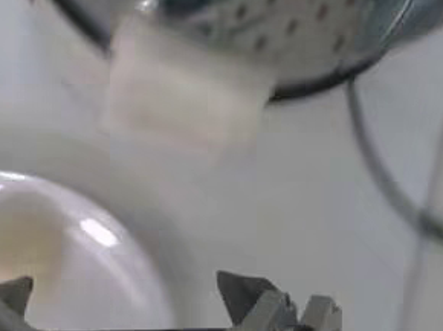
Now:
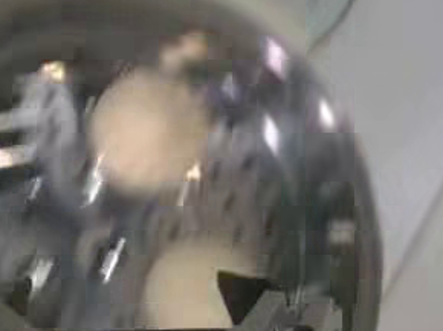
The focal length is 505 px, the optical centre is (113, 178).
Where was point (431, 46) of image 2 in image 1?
out of view
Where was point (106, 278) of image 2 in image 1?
out of view
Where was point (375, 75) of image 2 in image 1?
out of view
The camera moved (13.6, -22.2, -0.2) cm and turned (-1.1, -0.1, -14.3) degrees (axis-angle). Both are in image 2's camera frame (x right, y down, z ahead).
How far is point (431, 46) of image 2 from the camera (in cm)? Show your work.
Same point in image 1: out of view, so can't triangulate
Depth by eye: about 55.1 cm
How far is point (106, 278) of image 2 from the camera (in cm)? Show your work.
Same point in image 1: out of view, so can't triangulate
Depth by eye: about 32.1 cm
